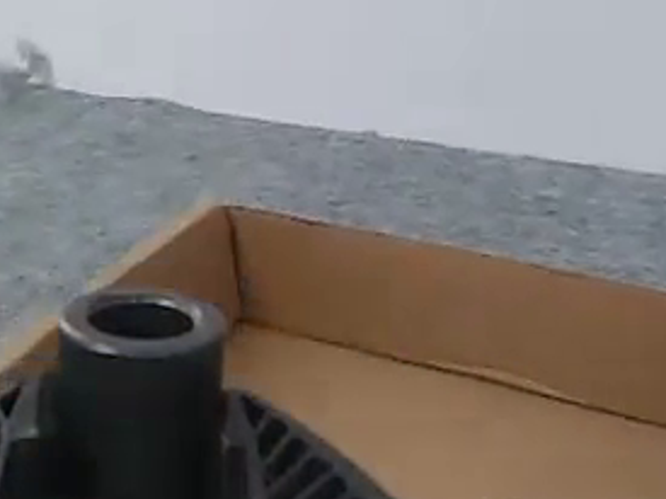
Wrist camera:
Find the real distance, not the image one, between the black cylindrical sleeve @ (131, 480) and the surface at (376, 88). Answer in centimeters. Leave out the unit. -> 36.1
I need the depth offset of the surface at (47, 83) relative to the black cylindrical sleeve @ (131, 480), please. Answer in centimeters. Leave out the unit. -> 41.6
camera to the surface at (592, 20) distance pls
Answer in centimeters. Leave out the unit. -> 40.9
